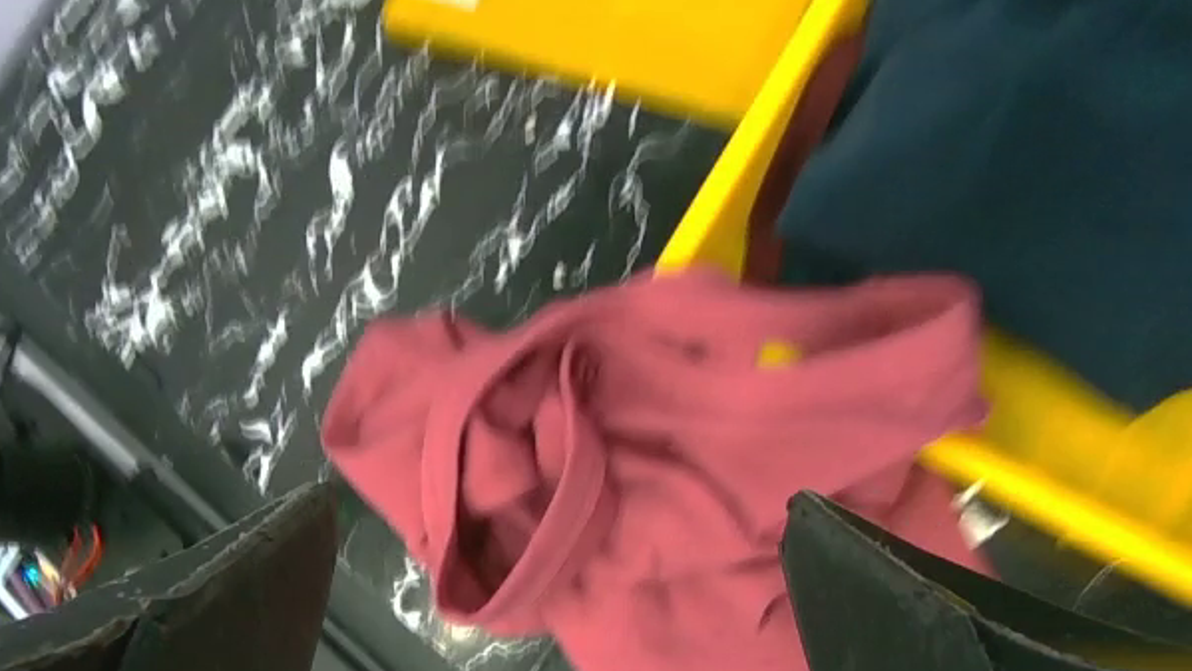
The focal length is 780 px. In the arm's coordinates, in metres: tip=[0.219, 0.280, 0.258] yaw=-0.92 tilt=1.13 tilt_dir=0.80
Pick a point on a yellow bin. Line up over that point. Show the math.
Yellow bin: at (1097, 476)
Spot straight below the gripper: (702, 554)
Error right in the image ≈ 0.161 m
Error up in the image ≈ 0.030 m
Image right, in the arm's axes = (cos(yaw), sin(yaw)) = (cos(-0.92), sin(-0.92)) = (0.606, -0.796)
Image up, in the arm's axes = (-sin(yaw), cos(yaw)) = (0.796, 0.606)
Move = error right × image right + error up × image up = 0.161 × (0.606, -0.796) + 0.030 × (0.796, 0.606) = (0.121, -0.110) m
New position = tip + move = (0.219, 0.280) + (0.121, -0.110) = (0.340, 0.170) m
Length of the move = √(0.121² + (-0.110)²) = 0.164 m
Lined up to begin with (within 0.02 m)? 0.164 ≥ 0.02, so no
